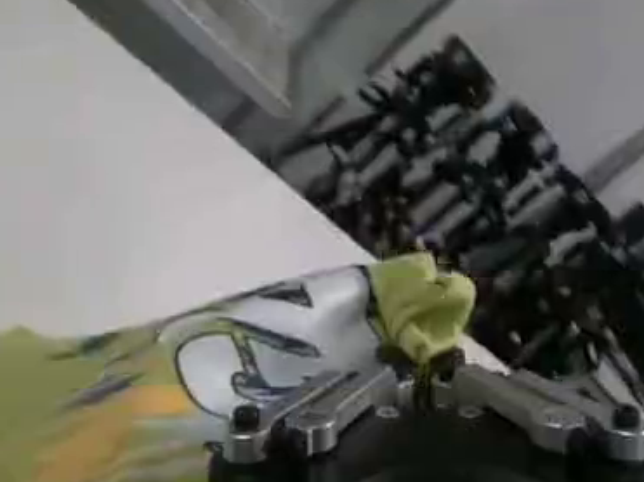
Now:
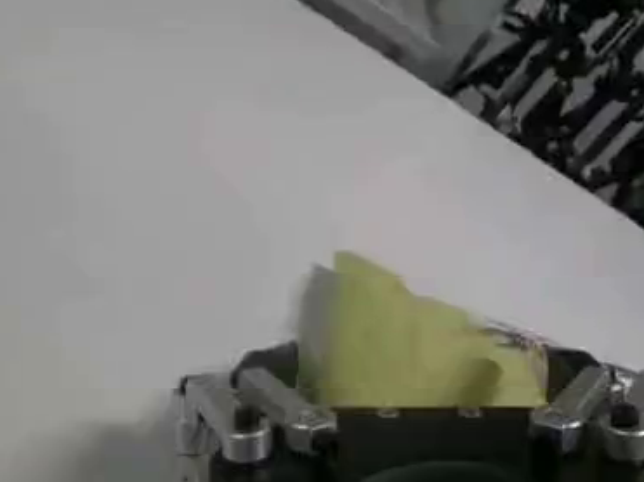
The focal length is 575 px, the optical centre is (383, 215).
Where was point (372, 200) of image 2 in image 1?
[143, 272]
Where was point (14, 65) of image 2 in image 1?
out of view
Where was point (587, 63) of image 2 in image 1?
[428, 145]
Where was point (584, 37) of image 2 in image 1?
[429, 120]
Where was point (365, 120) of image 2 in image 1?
[165, 184]
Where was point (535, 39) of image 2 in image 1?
[386, 113]
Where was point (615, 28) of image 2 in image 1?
[455, 119]
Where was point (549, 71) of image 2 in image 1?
[392, 147]
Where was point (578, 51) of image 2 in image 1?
[423, 132]
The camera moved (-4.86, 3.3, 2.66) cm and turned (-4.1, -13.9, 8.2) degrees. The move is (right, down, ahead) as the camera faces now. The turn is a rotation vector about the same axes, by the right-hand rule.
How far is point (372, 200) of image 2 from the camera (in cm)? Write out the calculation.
Match in image 1: (143, 272)
Lens distortion: small
With the camera's turn undone = (143, 272) rotated by (4.1, 13.9, -8.2) degrees = (302, 250)
Parallax in x = 302 - 372 = -70 px
Pixels from centre = 302 - 383 = -81 px
Depth = (focal length · move right - pixels from centre · move ahead) / parallax = (575 · (-4.86) - (-81) · 2.66) / (-70) = (-2794.5 - (-215.46)) / (-70) = -2579.04 / (-70) = 36.8 cm
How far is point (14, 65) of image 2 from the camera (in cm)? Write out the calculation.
Match in image 1: out of view, so can't triangulate
Depth by eye ≈ 25.4 cm
